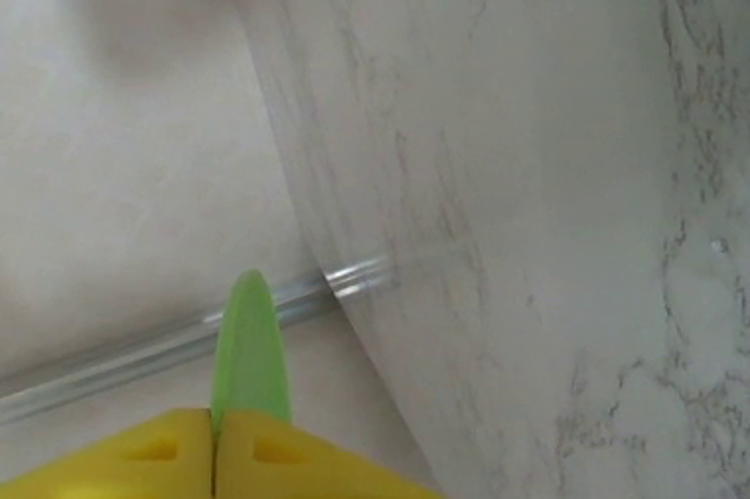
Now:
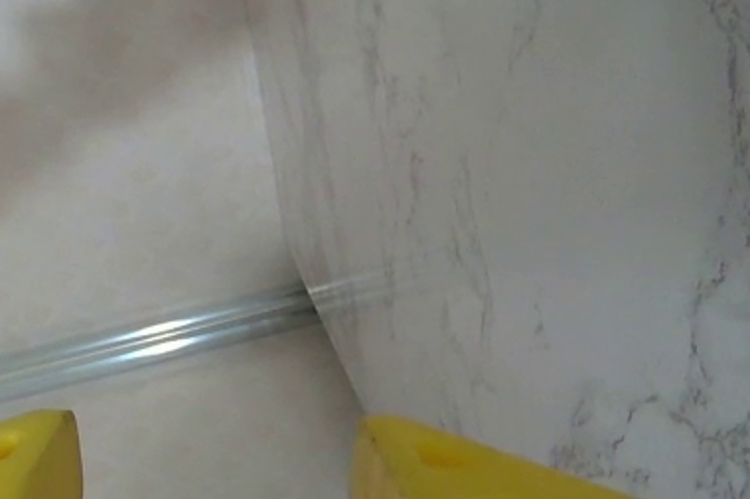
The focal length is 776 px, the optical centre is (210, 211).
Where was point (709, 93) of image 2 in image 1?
[648, 48]
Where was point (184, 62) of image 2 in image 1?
[180, 60]
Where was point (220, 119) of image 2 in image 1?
[221, 114]
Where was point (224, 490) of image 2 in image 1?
hidden
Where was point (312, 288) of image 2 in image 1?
[329, 275]
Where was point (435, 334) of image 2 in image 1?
[440, 312]
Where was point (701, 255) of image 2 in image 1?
[663, 214]
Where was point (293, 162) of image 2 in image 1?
[296, 150]
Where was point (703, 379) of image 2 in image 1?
[681, 340]
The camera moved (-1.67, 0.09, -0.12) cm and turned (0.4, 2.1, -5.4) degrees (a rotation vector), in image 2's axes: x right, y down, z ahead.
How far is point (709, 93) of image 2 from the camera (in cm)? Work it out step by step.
Match in image 1: (648, 48)
Lens distortion: small
Without the rotation = (648, 48) rotated by (-0.4, -2.1, 5.4) degrees = (623, 97)
Shift in x = 623 - 709 = -86 px
Pixels from centre = 623 - 210 = 413 px
Depth = (focal length * move right - pixels from centre * move ahead) / shift = (776 * (-1.67) - 413 * (-0.12)) / (-86) = (-1295.92 - (-49.56)) / (-86) = -1246.36 / (-86) = 14.5 cm
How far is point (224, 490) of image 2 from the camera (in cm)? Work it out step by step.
Match in image 1: hidden, so can't triangulate
Depth by eye ≈ 65.0 cm
